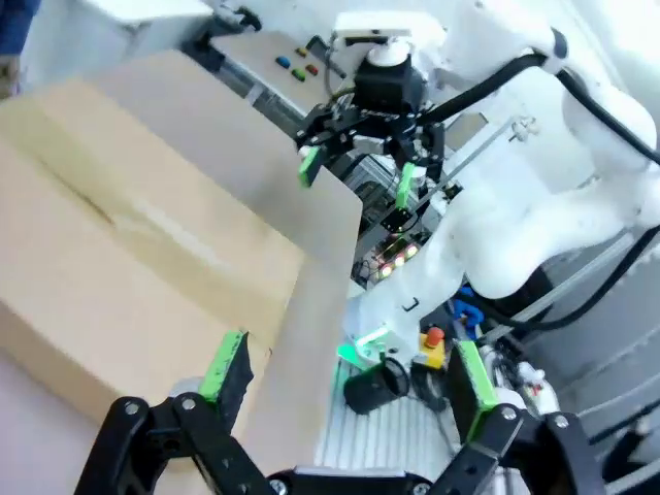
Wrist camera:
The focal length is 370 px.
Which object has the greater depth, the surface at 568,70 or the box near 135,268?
the surface at 568,70

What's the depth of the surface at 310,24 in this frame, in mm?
approximately 2521 millimeters

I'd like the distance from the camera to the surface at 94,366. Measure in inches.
approximately 7.7 inches

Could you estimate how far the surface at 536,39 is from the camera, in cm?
approximately 34.7 centimeters

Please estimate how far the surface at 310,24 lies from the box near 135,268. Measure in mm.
approximately 2878 millimeters

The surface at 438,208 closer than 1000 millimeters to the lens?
no

